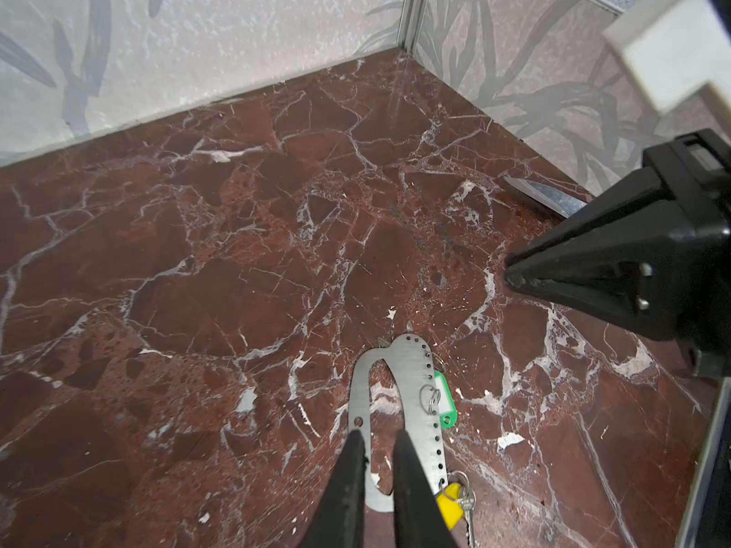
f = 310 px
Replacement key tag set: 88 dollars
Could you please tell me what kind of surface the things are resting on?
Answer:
They are resting on a reddish-brown, marble-patterned surface with pale veins.
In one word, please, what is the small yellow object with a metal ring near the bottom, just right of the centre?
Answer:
Keychain
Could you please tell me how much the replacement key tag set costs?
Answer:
The replacement key tag set costs 88 dollars.
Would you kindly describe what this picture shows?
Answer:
A flat, grey metal piece with a row of holes lies on a reddish-brown marbled surface with a green tag and a yellow tag beside it, while dark gripper parts reach in from the right and the bottom.
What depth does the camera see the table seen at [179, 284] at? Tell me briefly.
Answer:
I'd estimate 31.7 cm.
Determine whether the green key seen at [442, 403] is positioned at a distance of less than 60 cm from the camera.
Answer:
Yes.
